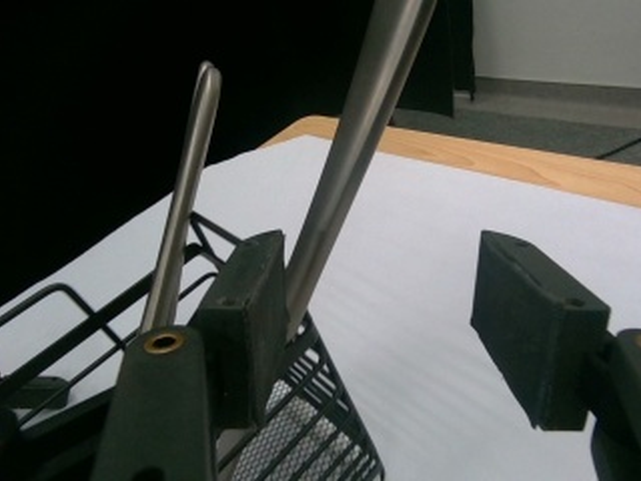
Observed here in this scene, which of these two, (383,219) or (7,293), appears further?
(7,293)

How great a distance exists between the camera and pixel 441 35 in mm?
1279

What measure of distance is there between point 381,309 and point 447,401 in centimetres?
8.1

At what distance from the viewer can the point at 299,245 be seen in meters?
0.10

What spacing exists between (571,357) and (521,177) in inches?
14.20

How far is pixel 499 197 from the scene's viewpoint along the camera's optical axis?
0.35 m

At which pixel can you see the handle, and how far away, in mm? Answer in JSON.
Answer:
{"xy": [351, 151], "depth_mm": 101}

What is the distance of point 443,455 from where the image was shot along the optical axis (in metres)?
0.21

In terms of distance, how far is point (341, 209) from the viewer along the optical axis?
0.11 metres

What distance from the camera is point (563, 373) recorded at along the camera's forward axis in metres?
0.07

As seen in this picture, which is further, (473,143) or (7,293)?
(7,293)

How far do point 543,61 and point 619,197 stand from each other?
62.10 inches

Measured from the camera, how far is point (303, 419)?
23.7 centimetres

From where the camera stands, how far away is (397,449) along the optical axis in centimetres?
22.4

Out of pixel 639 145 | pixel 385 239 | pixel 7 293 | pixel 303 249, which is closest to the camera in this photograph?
pixel 303 249

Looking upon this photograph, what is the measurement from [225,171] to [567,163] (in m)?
0.37

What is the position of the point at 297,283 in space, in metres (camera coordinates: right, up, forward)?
(-0.005, -0.010, 0.098)

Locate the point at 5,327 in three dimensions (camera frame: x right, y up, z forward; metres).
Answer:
(-0.293, -0.081, 0.419)
